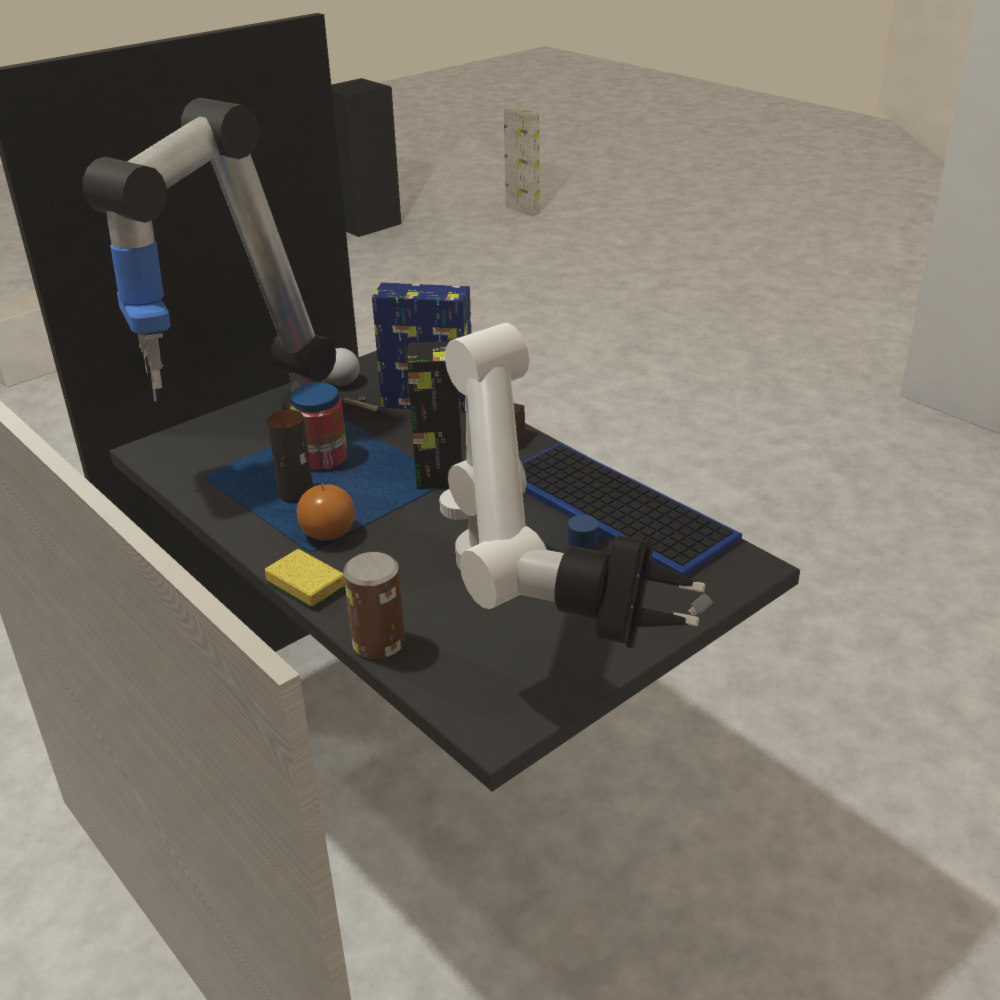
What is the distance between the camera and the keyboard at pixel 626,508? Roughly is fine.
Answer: Roughly 164 cm from the viewpoint.
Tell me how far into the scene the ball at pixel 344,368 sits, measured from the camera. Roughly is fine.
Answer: Around 198 cm.
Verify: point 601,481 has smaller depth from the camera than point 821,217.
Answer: yes
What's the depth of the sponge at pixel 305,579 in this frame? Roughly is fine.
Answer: Depth: 150 cm.
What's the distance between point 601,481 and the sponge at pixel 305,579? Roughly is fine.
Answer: It comes to 48 cm.
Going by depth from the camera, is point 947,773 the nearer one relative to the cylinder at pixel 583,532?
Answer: no
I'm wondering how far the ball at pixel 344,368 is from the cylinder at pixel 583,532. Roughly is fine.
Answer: I'd say 63 cm.
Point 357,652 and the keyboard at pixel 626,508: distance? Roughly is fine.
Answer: ~46 cm
